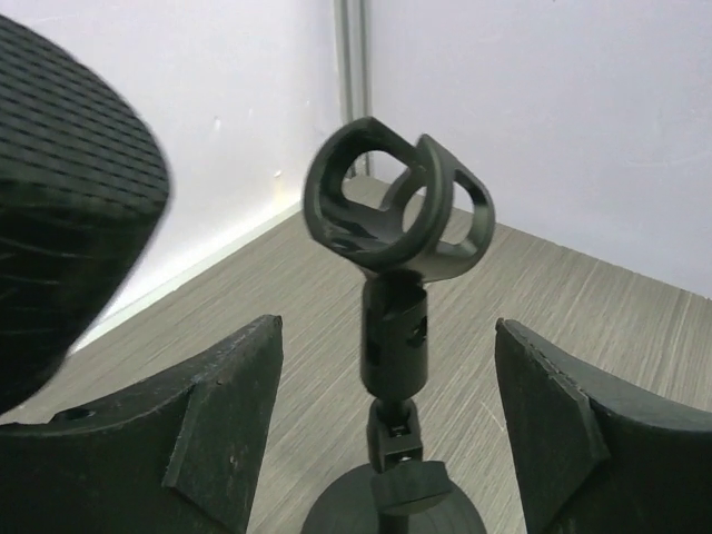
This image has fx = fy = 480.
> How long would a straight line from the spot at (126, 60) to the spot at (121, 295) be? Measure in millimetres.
207
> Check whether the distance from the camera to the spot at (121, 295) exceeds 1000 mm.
No
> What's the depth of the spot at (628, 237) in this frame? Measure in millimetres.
479
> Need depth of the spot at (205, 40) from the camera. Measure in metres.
0.451
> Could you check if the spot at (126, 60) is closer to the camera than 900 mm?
Yes
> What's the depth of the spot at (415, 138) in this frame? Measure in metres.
0.595
